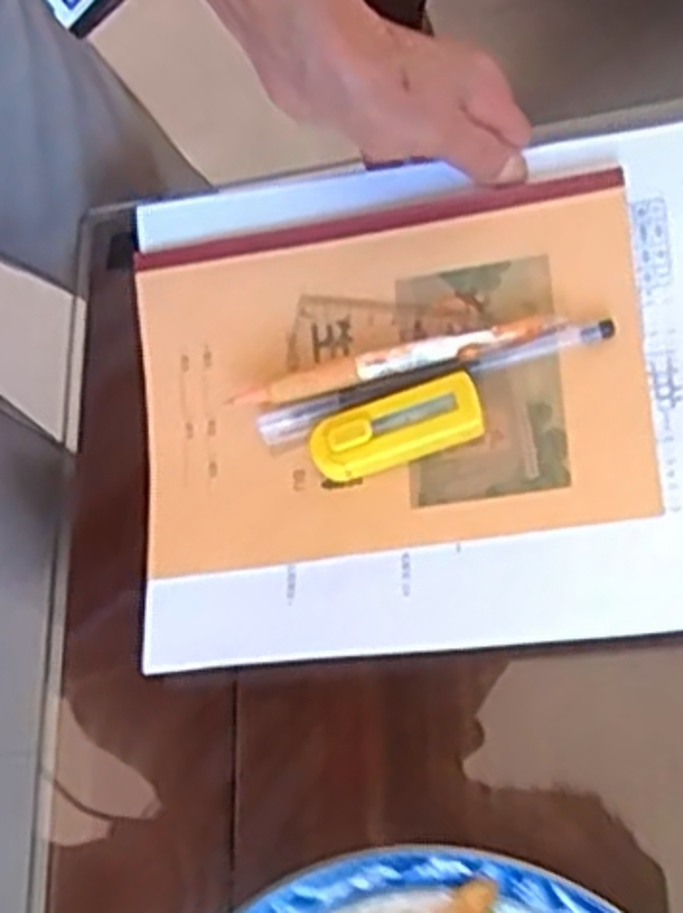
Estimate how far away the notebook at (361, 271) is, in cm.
47.2
